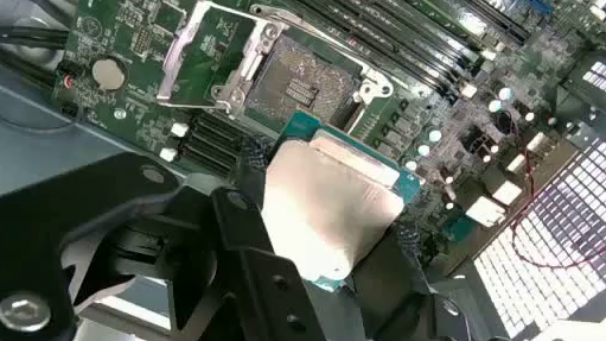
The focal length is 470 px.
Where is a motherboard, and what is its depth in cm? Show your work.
Pixel: (438, 60)
Endpoints: (63, 109), (555, 109)
Span in the image = 555 − 63 = 492 px
Physical span ≈ 32.6 cm
Distance from the camera = focal length × physical span / span in the image = 470 × 32.6 / 492 = 31.1 cm
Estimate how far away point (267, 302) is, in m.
0.081
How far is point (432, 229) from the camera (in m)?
0.367
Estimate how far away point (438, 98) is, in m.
0.306
